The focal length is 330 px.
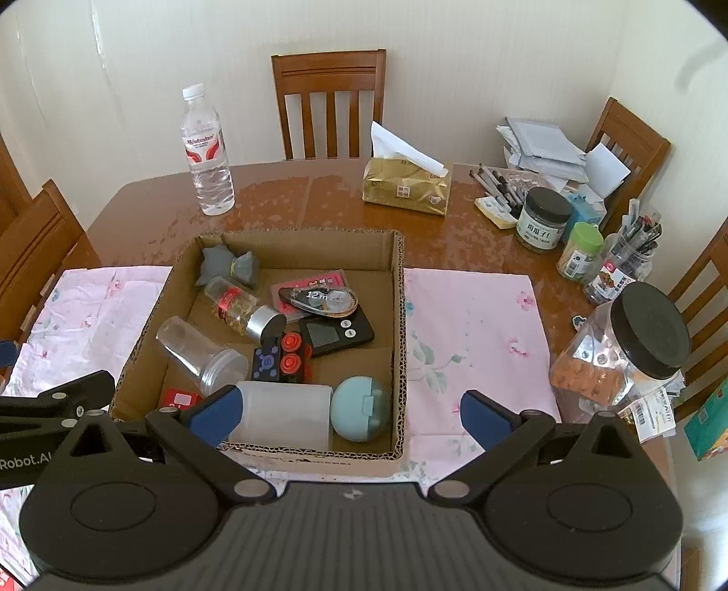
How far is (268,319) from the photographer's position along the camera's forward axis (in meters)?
0.318

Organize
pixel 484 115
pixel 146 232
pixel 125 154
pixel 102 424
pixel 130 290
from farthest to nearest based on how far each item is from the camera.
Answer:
pixel 125 154
pixel 484 115
pixel 146 232
pixel 130 290
pixel 102 424

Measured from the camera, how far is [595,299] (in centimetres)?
37.7

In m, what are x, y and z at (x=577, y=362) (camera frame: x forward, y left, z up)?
(0.299, -0.238, -0.054)

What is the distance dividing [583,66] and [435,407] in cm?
140.2

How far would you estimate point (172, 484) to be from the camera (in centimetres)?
5.2

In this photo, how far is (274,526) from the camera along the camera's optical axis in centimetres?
4.6

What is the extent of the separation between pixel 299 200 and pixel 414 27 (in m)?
0.880

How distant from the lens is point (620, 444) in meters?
0.062

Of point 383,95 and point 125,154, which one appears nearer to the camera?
point 383,95

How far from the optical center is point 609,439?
67 mm

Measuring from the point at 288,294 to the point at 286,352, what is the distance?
0.270 feet

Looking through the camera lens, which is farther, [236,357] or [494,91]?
[494,91]

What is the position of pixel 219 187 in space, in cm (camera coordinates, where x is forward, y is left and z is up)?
(48.5, 21.2, 19.7)

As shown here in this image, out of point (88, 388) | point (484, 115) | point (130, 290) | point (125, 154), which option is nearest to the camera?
point (88, 388)

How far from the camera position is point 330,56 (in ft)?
2.913

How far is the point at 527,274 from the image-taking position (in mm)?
422

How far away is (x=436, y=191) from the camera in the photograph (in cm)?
46.5

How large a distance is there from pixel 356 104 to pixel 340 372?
105.3 cm

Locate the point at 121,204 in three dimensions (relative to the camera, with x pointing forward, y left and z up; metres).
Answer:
(0.577, 0.497, 0.229)

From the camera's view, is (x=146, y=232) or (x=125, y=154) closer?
(x=146, y=232)

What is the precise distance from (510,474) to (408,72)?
127.0 centimetres

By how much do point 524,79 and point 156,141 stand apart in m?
1.516
